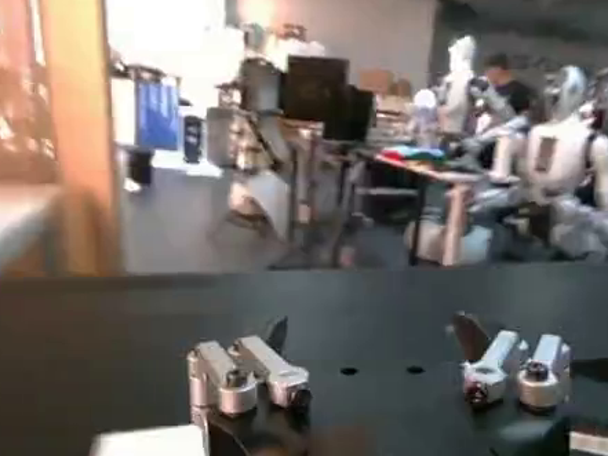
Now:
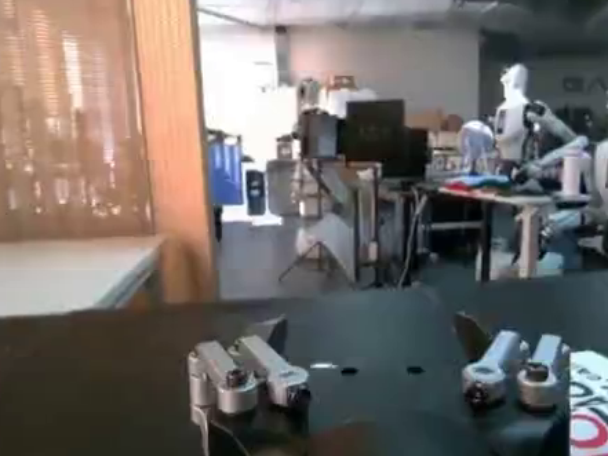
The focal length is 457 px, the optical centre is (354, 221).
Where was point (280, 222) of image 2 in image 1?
[217, 173]
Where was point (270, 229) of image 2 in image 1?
[206, 180]
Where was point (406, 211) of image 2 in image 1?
[341, 175]
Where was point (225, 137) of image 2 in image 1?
[163, 76]
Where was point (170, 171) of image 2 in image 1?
[72, 113]
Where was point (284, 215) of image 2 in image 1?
[222, 166]
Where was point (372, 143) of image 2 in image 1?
[311, 103]
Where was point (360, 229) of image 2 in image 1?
[297, 188]
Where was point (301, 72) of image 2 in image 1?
[249, 15]
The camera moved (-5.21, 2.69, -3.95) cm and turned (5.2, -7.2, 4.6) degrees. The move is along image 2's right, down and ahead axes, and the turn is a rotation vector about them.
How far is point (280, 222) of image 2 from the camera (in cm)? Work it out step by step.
In image 1: (217, 173)
Lens distortion: small
Without the rotation = (217, 173) rotated by (-5.2, 7.2, -4.6) degrees = (276, 224)
Disparity in x = 276 - 280 = -4 px, too small to triangulate
Depth by eye ≈ 620.1 cm
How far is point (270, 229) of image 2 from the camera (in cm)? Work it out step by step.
In image 1: (206, 180)
Lens distortion: small
Without the rotation = (206, 180) rotated by (-5.2, 7.2, -4.6) degrees = (267, 232)
Disparity in x = 267 - 270 = -3 px, too small to triangulate
Depth by eye ≈ 574.9 cm
